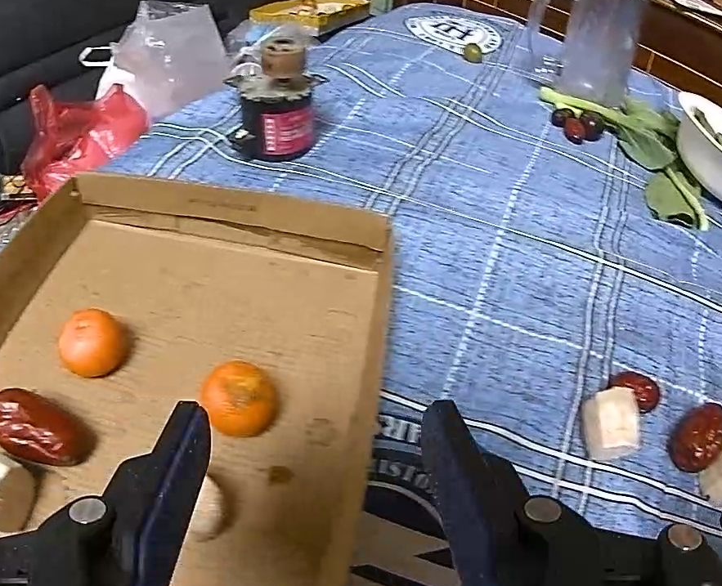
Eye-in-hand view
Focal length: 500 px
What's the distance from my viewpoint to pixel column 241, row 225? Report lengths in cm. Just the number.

28.8

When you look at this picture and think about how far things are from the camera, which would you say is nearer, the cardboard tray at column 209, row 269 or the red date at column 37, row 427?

red date

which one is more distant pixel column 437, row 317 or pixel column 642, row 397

pixel column 437, row 317

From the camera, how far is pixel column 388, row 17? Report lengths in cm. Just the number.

59.6

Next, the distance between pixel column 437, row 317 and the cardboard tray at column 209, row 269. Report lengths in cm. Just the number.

13.1

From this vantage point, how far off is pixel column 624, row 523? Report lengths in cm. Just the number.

19.9

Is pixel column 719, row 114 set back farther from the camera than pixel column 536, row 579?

Yes

